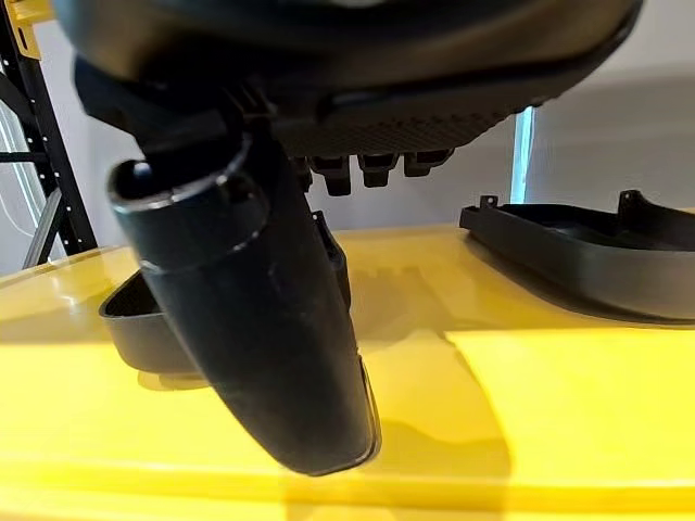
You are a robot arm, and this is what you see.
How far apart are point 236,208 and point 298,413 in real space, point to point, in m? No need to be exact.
0.05 meters.

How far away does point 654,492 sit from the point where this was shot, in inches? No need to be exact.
4 inches.

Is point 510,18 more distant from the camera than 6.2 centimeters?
No.

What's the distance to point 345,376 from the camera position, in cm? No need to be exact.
8 centimeters.

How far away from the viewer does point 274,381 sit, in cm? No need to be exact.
7 centimeters.

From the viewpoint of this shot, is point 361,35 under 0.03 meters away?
No.

